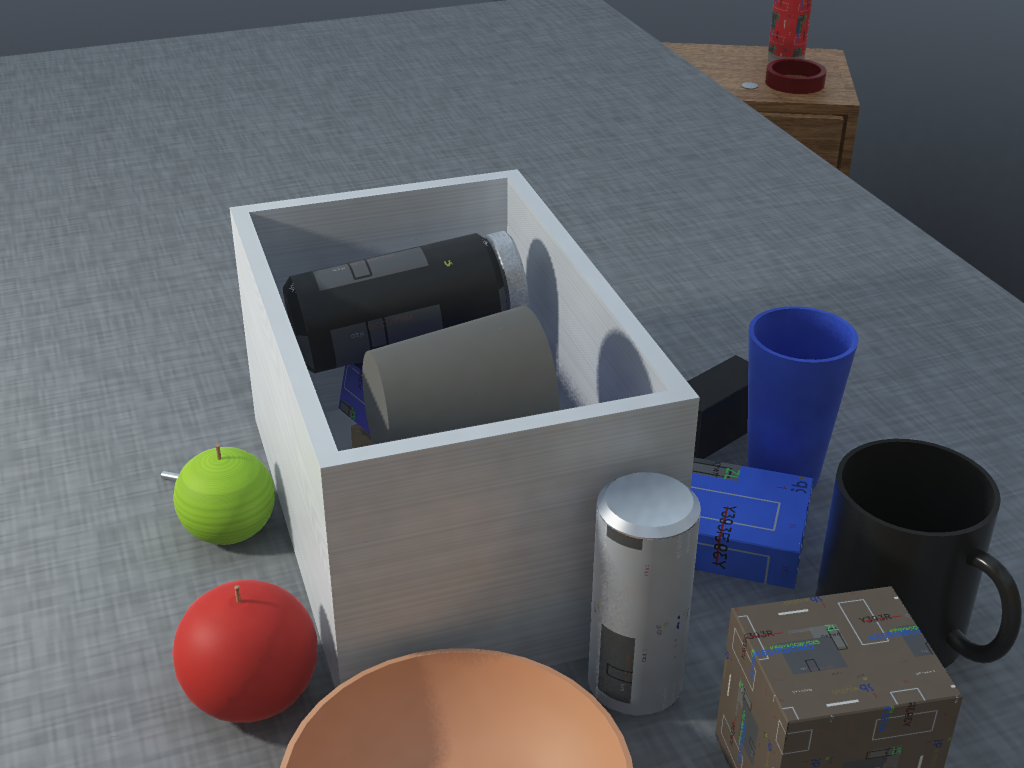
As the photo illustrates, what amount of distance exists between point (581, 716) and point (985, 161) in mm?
2777

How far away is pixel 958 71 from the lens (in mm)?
3655

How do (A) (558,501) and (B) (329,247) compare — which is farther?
(B) (329,247)

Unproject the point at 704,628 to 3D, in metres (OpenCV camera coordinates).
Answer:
(0.114, 0.145, 0.797)

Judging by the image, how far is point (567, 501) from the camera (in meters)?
0.707

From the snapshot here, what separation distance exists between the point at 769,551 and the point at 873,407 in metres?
0.226

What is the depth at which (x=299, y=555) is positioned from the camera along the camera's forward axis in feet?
2.708

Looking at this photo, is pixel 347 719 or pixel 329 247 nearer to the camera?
pixel 347 719

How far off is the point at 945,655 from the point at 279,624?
0.375m

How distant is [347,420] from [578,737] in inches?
14.00

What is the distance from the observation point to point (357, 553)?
0.680 metres

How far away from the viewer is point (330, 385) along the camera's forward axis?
38.11 inches

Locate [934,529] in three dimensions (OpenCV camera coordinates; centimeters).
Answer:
(25.3, 8.7, 80.1)

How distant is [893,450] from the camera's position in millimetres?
782

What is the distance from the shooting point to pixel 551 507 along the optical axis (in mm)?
706

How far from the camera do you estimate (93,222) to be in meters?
1.241

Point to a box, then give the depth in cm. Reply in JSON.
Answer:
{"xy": [750, 521], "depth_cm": 83.3}

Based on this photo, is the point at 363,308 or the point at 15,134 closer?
the point at 363,308
